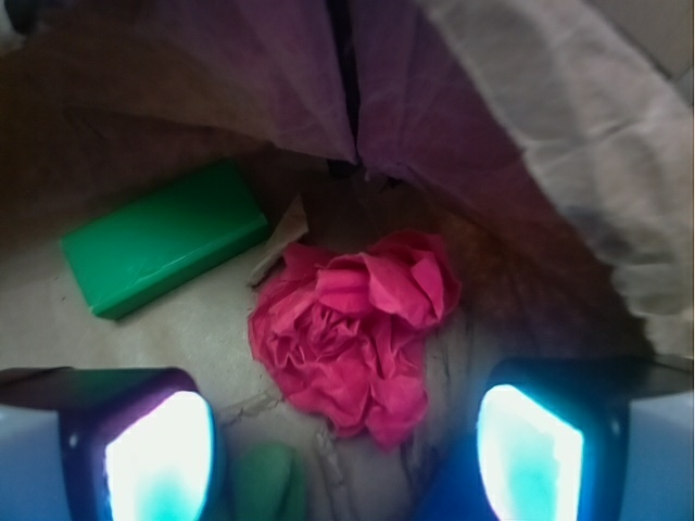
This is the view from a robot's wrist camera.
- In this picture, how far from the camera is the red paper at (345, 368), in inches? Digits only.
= 3.8
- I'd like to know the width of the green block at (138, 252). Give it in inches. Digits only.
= 1.3
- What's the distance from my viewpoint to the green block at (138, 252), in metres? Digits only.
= 0.114
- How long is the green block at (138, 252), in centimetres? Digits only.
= 6.2
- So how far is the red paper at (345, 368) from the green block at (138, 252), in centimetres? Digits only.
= 7.6
